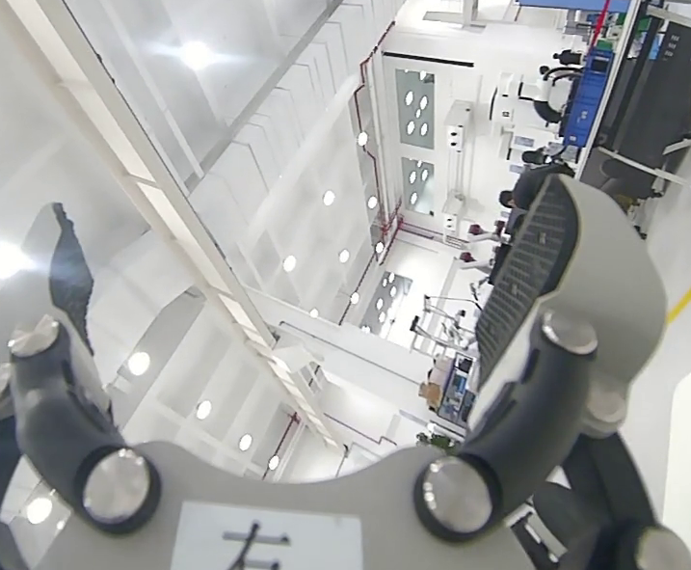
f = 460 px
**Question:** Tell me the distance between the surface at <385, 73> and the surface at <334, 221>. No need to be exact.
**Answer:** roughly 8ft

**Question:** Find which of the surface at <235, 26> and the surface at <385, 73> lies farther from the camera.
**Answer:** the surface at <385, 73>

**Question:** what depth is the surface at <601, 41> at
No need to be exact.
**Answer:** roughly 9ft

